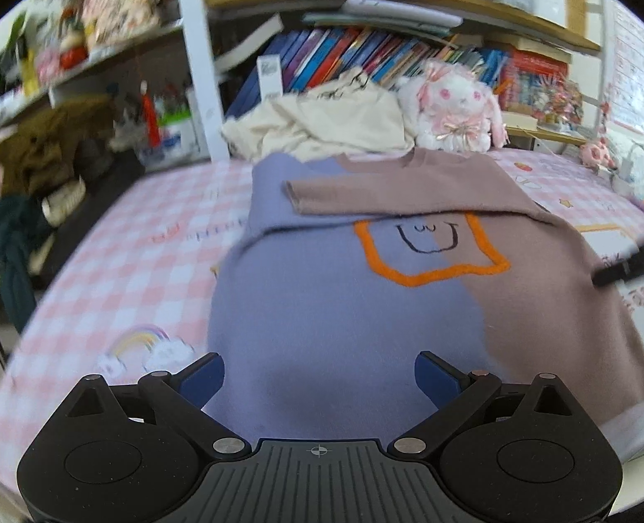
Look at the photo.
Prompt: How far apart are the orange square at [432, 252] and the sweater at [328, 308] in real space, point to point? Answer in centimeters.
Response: Close to 11.6 cm.

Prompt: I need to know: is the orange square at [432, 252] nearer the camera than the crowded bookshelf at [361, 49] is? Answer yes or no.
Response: Yes

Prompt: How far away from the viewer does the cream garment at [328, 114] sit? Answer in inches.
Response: The depth is 20.1 in.

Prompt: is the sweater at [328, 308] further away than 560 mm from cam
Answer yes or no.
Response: No

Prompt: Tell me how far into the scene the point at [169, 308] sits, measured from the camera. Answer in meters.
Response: Looks like 0.253 m.

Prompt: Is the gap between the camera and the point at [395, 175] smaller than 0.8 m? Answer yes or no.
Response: Yes

